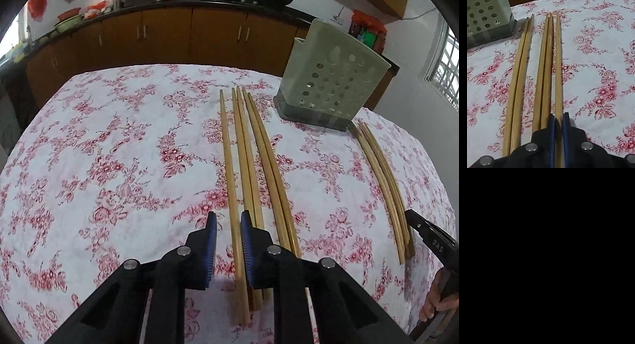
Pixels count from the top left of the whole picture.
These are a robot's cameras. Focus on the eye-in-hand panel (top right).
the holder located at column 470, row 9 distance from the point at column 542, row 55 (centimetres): 13.8
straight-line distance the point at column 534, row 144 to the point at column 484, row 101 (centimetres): 10.4
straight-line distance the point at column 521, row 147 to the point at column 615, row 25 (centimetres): 22.0
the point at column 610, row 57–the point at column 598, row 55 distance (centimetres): 1.4
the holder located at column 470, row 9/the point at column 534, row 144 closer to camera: point at column 534, row 144
